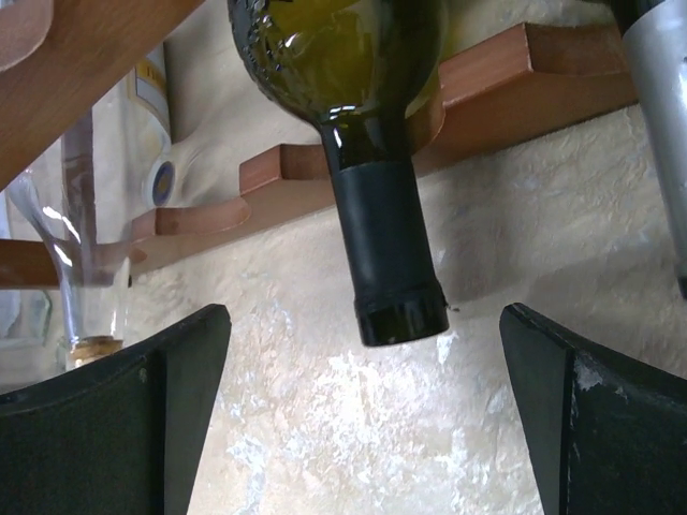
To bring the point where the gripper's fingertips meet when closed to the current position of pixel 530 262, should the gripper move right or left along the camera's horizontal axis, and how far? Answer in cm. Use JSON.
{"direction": "right", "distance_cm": 5.7}

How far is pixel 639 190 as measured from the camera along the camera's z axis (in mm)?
134

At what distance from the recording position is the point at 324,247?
218 mm

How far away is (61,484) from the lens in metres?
0.070

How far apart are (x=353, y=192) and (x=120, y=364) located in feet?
0.273

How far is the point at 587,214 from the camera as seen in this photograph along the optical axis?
0.470 ft

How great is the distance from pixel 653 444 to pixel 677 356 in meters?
0.074

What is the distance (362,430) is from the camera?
0.198 metres

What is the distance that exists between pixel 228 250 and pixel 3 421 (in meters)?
0.211

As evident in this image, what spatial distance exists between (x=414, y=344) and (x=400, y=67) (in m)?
0.102

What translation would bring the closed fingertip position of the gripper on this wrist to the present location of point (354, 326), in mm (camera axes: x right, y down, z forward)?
(-2, 13, 54)

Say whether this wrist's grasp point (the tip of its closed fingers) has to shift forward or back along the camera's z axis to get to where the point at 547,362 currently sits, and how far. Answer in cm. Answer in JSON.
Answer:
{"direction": "back", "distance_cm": 4.1}

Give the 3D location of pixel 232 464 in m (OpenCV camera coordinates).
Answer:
(-0.060, 0.113, 0.255)

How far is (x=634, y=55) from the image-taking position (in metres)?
0.103

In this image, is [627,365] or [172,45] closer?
[627,365]

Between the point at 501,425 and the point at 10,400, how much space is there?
14.0 centimetres

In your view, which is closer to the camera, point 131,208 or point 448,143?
point 448,143

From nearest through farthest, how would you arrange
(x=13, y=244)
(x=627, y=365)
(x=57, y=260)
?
(x=627, y=365)
(x=57, y=260)
(x=13, y=244)

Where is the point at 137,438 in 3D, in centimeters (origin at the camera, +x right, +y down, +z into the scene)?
(-4.0, 3.5, 9.2)

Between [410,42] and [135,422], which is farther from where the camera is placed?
[410,42]

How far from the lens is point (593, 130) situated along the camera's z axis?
0.144 meters

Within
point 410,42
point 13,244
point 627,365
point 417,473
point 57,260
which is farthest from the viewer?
point 13,244

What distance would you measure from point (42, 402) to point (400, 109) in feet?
0.390

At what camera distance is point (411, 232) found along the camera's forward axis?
0.145 meters

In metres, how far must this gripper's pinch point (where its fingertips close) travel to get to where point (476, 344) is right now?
0.047

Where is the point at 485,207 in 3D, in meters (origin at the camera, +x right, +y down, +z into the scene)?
(0.052, -0.018, 0.166)

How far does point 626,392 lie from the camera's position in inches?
2.99
